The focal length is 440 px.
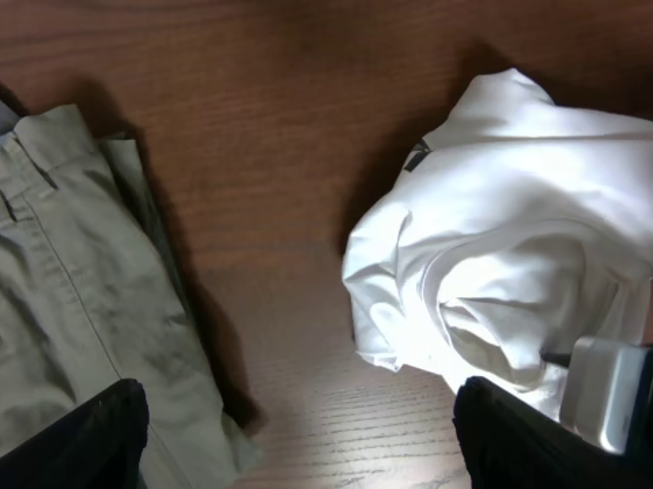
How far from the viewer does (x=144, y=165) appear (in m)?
0.34

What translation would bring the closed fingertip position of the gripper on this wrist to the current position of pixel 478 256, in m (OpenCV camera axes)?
(0.098, -0.027, 0.177)

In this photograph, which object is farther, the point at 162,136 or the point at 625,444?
the point at 162,136

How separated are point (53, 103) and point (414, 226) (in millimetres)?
295

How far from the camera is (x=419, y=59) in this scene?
337mm

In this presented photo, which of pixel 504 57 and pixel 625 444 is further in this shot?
pixel 504 57

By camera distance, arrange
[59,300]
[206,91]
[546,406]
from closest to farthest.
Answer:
[59,300]
[546,406]
[206,91]

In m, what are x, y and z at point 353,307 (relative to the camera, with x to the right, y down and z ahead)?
(0.019, 0.046, 0.325)

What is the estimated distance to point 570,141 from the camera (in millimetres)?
259

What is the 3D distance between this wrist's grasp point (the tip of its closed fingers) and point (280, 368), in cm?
26.2

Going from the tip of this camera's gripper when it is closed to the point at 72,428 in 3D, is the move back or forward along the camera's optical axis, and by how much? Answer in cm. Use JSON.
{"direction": "back", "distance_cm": 2.7}

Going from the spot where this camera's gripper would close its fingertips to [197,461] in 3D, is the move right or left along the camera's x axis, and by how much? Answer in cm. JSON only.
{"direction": "left", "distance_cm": 7.9}

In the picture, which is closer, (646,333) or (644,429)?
(644,429)

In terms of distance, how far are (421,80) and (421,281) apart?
0.16m

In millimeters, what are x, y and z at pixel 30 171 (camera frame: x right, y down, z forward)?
(-182, -45, 260)

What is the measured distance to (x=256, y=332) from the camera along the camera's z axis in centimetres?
34.5

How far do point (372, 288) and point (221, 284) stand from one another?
12.0 centimetres

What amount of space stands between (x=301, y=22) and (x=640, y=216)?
0.862 feet

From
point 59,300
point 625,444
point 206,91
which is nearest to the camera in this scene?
point 625,444

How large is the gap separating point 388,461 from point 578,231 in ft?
0.72

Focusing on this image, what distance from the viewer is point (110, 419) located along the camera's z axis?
7.9 cm

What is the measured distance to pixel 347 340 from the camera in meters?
0.35

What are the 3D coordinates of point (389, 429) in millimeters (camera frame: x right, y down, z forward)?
(49, 146, 349)

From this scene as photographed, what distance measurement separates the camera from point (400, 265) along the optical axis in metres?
0.29

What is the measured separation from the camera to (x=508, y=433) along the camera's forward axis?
7.8 cm

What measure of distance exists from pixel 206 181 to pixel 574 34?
0.981 ft

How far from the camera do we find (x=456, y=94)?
0.34 metres
